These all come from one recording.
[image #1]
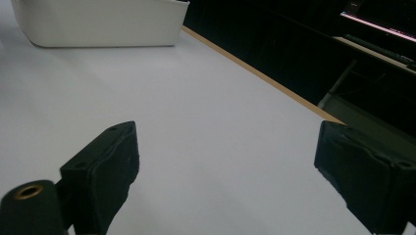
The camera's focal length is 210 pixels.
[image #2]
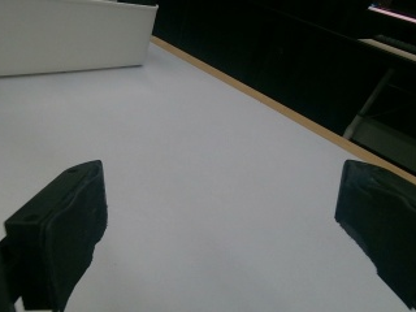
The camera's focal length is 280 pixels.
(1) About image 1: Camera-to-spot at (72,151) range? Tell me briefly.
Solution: Close to 191 millimetres.
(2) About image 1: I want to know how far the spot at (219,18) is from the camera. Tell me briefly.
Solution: Estimated at 1459 millimetres.
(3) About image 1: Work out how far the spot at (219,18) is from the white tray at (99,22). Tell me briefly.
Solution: 1274 millimetres
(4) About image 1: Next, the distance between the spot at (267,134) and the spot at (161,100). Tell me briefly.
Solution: approx 160 millimetres
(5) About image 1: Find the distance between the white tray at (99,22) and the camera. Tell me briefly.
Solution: Roughly 330 millimetres.
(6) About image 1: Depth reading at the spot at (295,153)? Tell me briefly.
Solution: Close to 297 millimetres.
